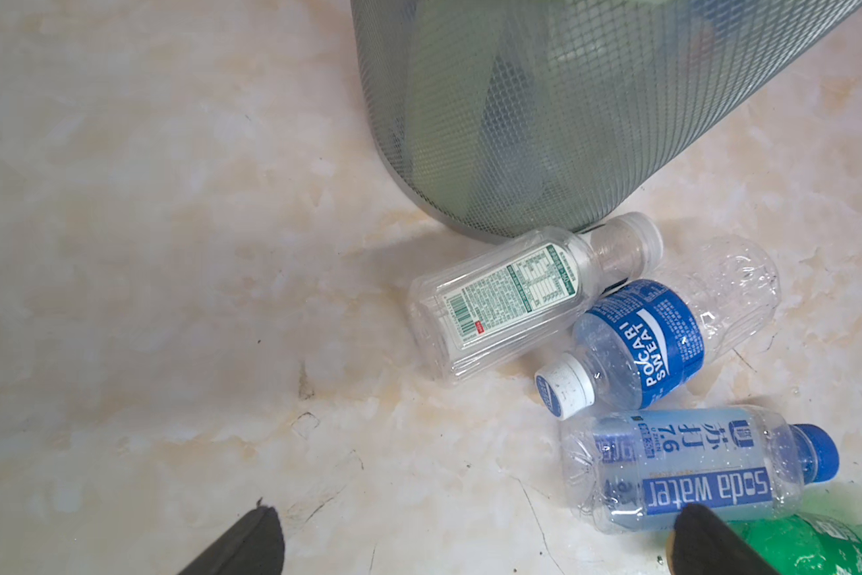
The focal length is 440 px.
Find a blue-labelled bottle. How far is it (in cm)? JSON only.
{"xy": [737, 461], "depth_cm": 23.6}
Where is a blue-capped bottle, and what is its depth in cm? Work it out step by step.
Pixel: (671, 322)
Edges: (546, 404), (768, 256)
Size in pixels = √((768 − 546)² + (404 − 256)²) = 267 px
Real size ≈ 16.3 cm
Distance from the camera = focal length × real size / size in pixels = 440 × 16.3 / 267 = 26.9 cm
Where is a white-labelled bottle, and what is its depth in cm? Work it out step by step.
Pixel: (486, 308)
Edges: (518, 237), (557, 332)
Size in pixels = √((557 − 518)² + (332 − 237)²) = 103 px
Real size ≈ 5.4 cm
Distance from the camera = focal length × real size / size in pixels = 440 × 5.4 / 103 = 23.1 cm
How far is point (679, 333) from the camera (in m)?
0.243
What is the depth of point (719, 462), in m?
0.233
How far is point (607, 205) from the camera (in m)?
0.270
